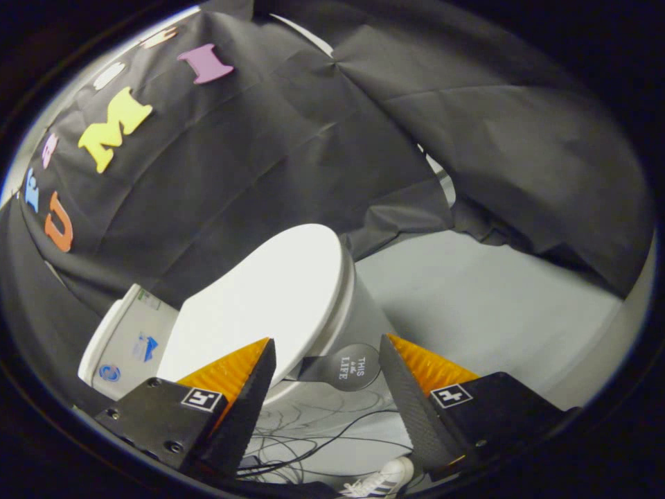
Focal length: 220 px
1. Which of the spot at pixel 385,111 and the spot at pixel 457,149 is at the greater distance from the camera?
spot at pixel 385,111
2. which is deeper the spot at pixel 257,172 or the grey floor at 489,305
spot at pixel 257,172
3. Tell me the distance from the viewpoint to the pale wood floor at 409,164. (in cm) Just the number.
Not found.
4. Can the camera see the black cloth wall right now? True or false?
True.
